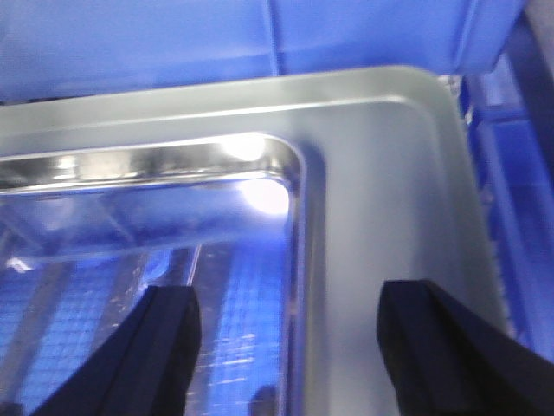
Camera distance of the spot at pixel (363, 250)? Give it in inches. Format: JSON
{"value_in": 8.2}
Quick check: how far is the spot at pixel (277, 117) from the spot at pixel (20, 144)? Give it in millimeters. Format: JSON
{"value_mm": 160}
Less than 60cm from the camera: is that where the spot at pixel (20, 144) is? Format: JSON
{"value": true}
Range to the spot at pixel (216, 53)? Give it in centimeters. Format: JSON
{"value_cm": 24.7}
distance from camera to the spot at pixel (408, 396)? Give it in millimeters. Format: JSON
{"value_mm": 84}
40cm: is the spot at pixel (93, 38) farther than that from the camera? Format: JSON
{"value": false}
